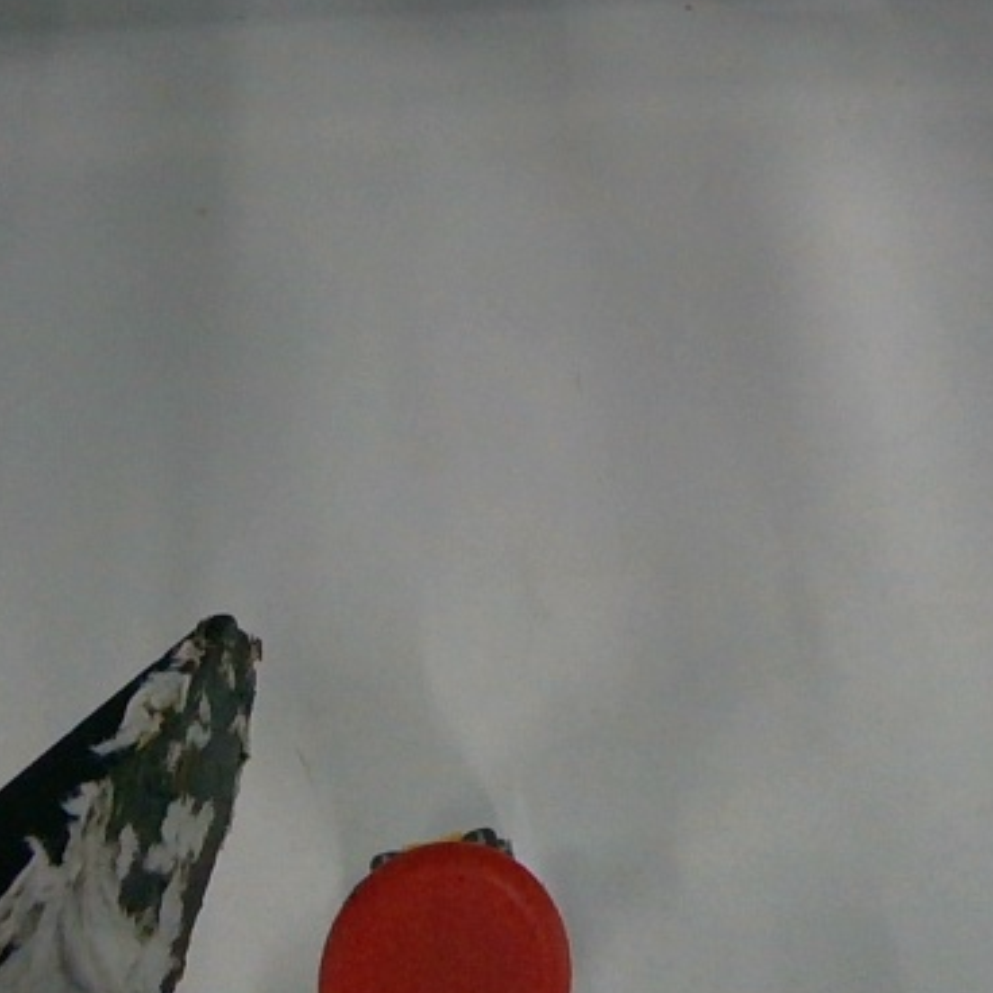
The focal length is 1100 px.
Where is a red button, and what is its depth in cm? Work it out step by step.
Pixel: (443, 945)
Edge pixels: (333, 926), (565, 926)
Apparent span = 565 - 333 = 232 px
Actual span ≈ 3.3 cm
Distance from the camera = focal length · actual span / apparent span = 1100 · 3.3 / 232 = 15.6 cm
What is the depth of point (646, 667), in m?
0.251
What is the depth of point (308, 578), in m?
0.254
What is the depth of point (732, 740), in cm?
24.5
